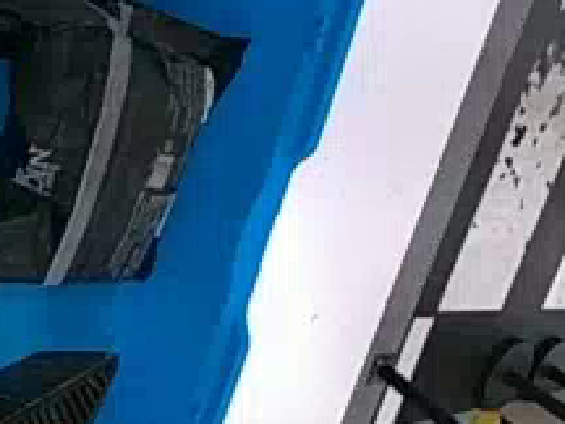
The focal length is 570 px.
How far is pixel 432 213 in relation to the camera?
1669 millimetres

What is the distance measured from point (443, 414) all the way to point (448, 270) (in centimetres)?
45.1

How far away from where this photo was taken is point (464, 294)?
75.97 inches

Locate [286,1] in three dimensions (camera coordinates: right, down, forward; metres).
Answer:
(0.002, -0.087, 0.230)

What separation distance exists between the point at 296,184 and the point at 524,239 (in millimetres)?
1910

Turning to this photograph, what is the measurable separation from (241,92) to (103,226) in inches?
3.16

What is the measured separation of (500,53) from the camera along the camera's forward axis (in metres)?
1.572

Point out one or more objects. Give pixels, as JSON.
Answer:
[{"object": "black packet", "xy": [85, 155]}]

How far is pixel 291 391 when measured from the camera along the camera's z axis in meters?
0.412

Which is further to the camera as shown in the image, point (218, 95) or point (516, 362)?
point (516, 362)

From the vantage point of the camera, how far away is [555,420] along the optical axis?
93.53 inches

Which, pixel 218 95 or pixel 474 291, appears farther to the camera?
pixel 474 291

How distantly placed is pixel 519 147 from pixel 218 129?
5.720 ft

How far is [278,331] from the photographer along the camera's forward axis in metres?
0.379

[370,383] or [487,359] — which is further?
[487,359]

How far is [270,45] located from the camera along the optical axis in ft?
0.772

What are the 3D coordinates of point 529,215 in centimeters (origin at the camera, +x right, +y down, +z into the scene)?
(89.4, 1.5, 198.3)

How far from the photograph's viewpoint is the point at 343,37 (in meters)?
0.222
